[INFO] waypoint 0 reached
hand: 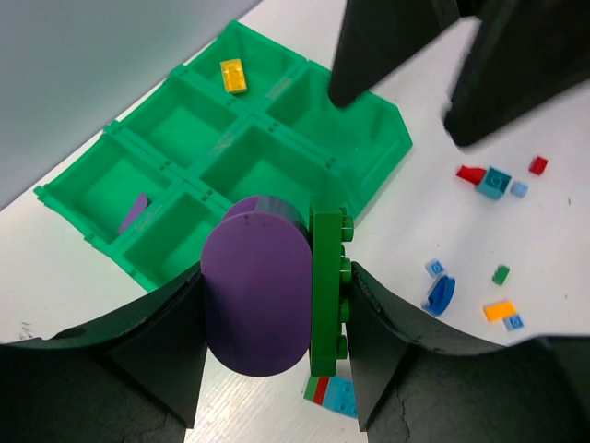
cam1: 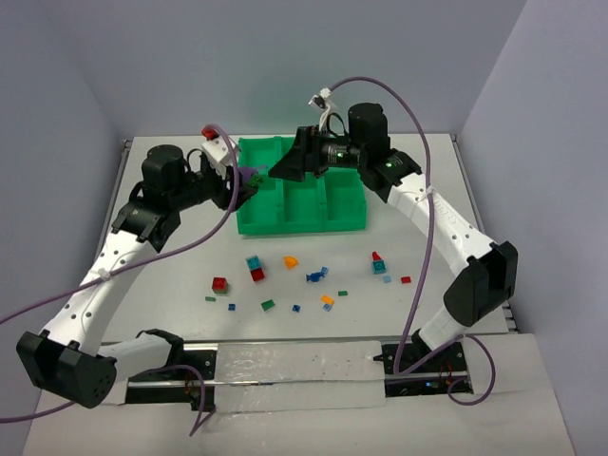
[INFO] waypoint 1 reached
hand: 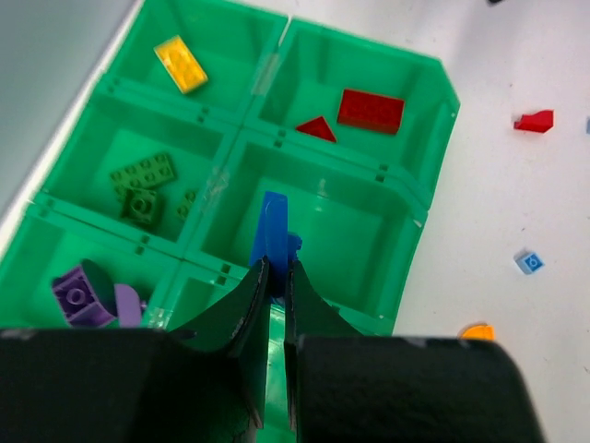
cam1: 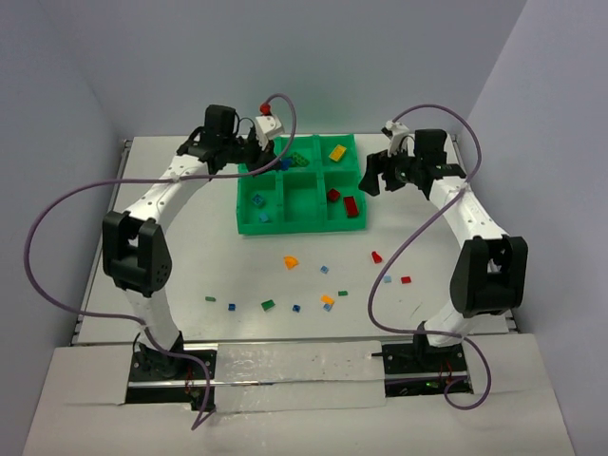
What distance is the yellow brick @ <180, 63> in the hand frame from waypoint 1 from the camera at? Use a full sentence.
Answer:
The estimated depth of the yellow brick @ <180, 63> in the hand frame from waypoint 1 from the camera is 15.3 in.
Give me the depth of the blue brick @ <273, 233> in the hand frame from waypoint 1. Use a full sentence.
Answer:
The distance from the camera to the blue brick @ <273, 233> in the hand frame from waypoint 1 comes out to 5.7 in.
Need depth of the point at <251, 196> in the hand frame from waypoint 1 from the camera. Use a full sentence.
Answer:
The z-distance from the camera to the point at <251, 196> in the hand frame from waypoint 1 is 14.5 in.
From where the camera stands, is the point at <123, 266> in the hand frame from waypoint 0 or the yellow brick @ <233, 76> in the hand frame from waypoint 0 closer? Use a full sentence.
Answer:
Between the yellow brick @ <233, 76> in the hand frame from waypoint 0 and the point at <123, 266> in the hand frame from waypoint 0, the nearer to the camera turns out to be the point at <123, 266> in the hand frame from waypoint 0.
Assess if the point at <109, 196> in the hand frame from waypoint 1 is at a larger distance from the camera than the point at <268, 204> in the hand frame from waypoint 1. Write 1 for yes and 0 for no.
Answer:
1
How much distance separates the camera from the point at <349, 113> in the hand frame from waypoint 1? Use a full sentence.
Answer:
The estimated depth of the point at <349, 113> in the hand frame from waypoint 1 from the camera is 14.6 in.
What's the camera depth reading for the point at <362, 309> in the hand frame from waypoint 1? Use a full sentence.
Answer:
Relative to the camera, the point at <362, 309> in the hand frame from waypoint 1 sits at a depth of 12.9 in.
